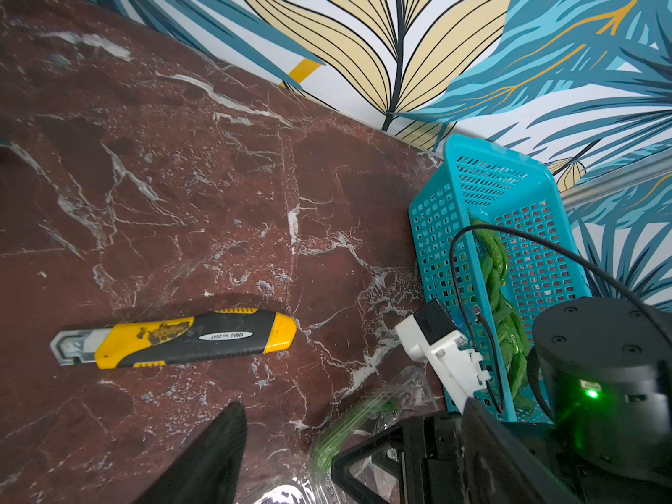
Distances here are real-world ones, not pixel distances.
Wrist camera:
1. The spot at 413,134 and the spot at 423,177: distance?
approximately 3.0 inches
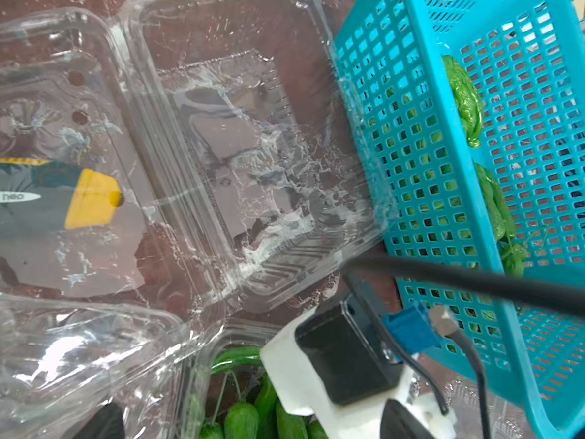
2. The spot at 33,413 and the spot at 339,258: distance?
approximately 9.0 inches
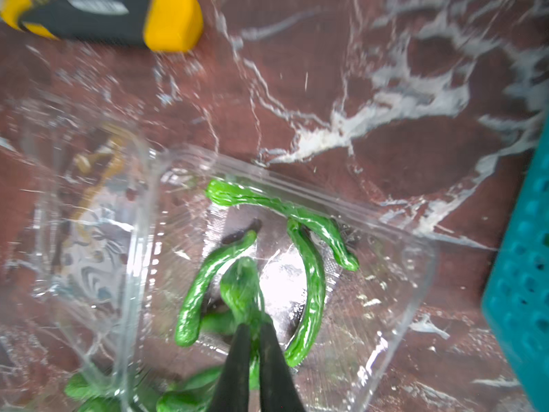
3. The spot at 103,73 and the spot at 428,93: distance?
approximately 8.2 inches
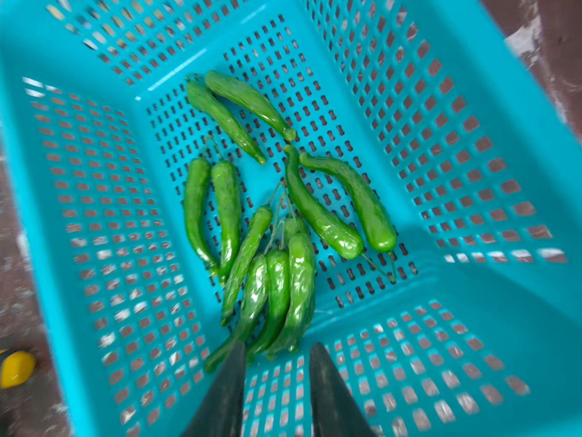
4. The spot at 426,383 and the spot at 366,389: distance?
approximately 1.3 inches
